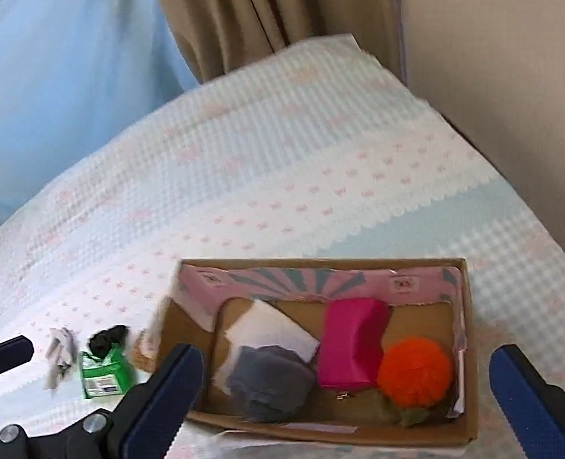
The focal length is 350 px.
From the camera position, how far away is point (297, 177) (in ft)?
1.78

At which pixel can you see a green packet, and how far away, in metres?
(105, 370), 0.434 metres

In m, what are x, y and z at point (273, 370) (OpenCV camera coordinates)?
(-0.012, 0.132, 0.314)

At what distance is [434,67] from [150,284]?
740 mm

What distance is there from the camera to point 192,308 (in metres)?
0.40

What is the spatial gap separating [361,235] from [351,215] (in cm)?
3.7

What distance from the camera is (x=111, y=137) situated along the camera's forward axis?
1.03 meters

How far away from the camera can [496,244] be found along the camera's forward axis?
385 mm

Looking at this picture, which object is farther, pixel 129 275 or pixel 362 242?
pixel 129 275

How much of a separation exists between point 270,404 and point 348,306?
0.13m

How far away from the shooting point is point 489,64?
1.659 ft

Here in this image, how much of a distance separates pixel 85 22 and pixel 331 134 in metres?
0.79

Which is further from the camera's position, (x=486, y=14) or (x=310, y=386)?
(x=486, y=14)

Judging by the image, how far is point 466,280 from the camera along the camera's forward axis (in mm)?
274

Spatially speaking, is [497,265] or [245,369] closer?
[245,369]

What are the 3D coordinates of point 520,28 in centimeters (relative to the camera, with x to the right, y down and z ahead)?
(34.7, -32.2, 38.3)

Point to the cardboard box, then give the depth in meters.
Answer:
(342,432), 0.260 meters

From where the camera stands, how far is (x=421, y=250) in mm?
412

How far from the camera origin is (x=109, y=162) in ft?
2.32
